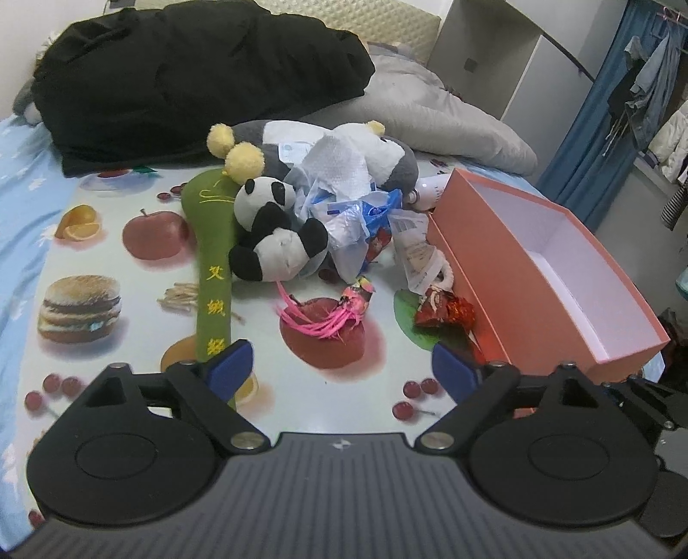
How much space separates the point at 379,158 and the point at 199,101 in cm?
29.0

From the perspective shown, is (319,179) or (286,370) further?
(319,179)

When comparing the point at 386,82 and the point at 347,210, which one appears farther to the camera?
the point at 386,82

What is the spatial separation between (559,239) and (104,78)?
33.91 inches

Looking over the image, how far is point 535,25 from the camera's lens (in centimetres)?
121.8

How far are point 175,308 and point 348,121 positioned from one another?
48.3cm

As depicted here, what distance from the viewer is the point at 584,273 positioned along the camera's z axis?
0.48m

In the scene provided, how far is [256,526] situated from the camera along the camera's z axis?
0.04 meters

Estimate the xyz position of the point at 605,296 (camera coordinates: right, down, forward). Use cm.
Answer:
(46.4, 4.7, 43.0)

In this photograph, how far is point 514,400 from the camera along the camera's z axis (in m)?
0.08

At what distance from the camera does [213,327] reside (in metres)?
0.24

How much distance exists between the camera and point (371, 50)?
1.20 m

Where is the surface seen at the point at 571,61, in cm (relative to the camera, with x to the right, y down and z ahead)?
(152.3, -139.3, 139.1)

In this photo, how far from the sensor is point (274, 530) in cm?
3.7

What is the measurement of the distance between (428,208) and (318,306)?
31.6 centimetres

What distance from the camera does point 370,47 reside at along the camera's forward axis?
1.20m

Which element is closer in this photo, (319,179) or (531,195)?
(319,179)

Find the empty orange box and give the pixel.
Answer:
[551, 275]
